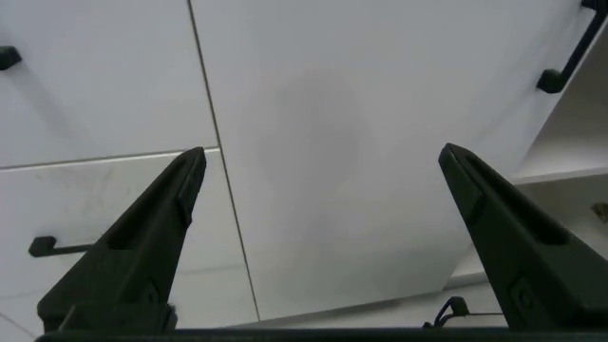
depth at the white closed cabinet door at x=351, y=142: 13.9 inches
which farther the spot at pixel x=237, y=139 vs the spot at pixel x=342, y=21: The spot at pixel x=237, y=139
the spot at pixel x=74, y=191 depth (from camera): 13.4 inches
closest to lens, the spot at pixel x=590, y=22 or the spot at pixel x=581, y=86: The spot at pixel x=590, y=22
